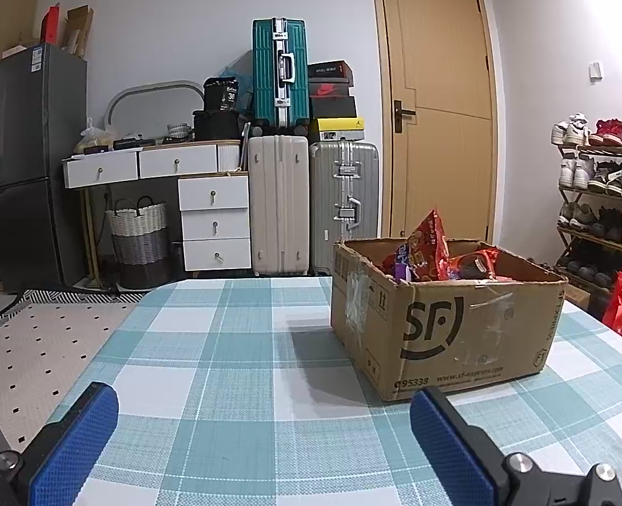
What depth does the camera see the spot at pixel (184, 38) at?
A. 8.40 m
B. 4.00 m
C. 0.91 m
D. 1.90 m
=> D. 1.90 m
Estimate the depth separation of the spot at pixel (524, 129) relative to the spot at pixel (255, 3).
A. 0.36 m
B. 0.16 m
C. 1.68 m
D. 0.78 m
=> A. 0.36 m
I'm trying to figure out if the spot at pixel (386, 117) or the spot at pixel (294, 202) is closer to the camera. Which?
A. the spot at pixel (294, 202)
B. the spot at pixel (386, 117)
=> A. the spot at pixel (294, 202)
What is the depth value of the spot at pixel (404, 498)?
A. 0.78 m
B. 0.32 m
C. 0.20 m
D. 0.50 m
=> C. 0.20 m
